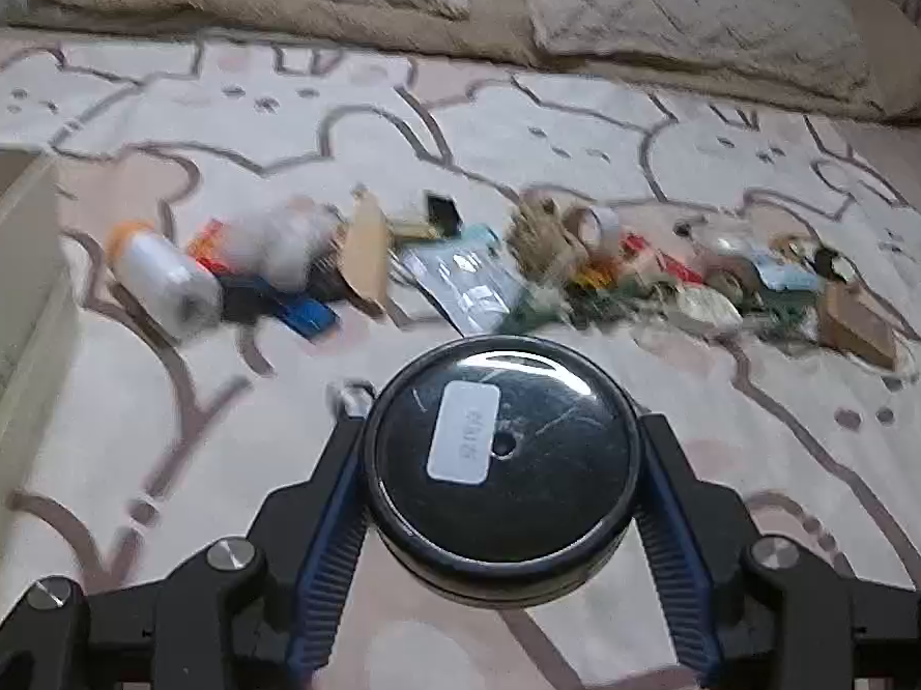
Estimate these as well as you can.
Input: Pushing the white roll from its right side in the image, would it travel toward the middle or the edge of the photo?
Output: the edge
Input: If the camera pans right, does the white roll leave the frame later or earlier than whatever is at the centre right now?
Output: earlier
